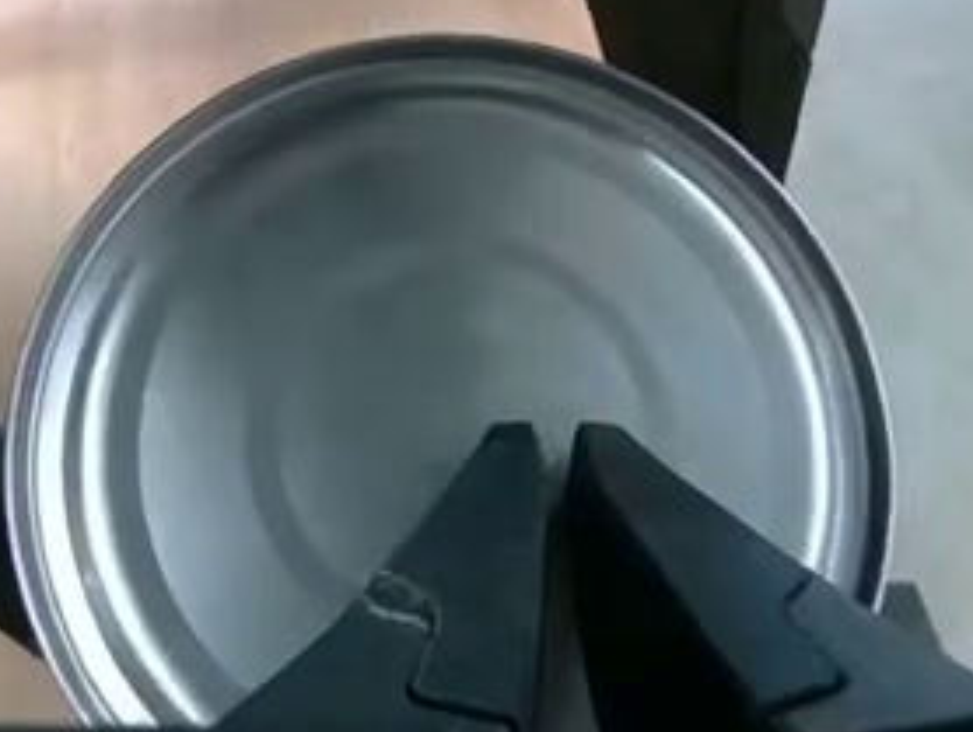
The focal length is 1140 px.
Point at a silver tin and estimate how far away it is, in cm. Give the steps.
Location: (442, 239)
Edges: (8, 431), (842, 284)
Size in pixels = √((842 − 8)² + (431 − 284)²) = 847 px
Real size ≈ 8.5 cm
Depth = focal length × real size ÷ size in pixels = 1140 × 8.5 ÷ 847 = 11.4 cm
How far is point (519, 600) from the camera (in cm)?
7.2
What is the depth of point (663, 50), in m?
0.134
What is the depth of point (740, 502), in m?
0.113
